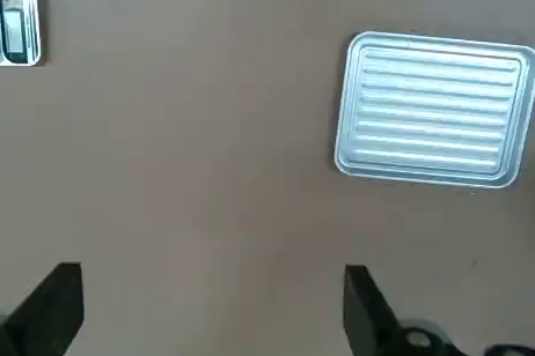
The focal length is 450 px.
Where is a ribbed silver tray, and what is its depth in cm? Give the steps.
Location: (435, 109)
Endpoints: (342, 101), (529, 119)
Apparent size = sqrt((529 - 342)^2 + (119 - 101)^2) = 188 px
Physical size: about 25.6 cm
Distance from the camera = focal length * physical size / apparent size = 450 * 25.6 / 188 = 61.3 cm
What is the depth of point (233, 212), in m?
0.66
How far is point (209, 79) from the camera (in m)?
0.62
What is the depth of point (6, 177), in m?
0.66
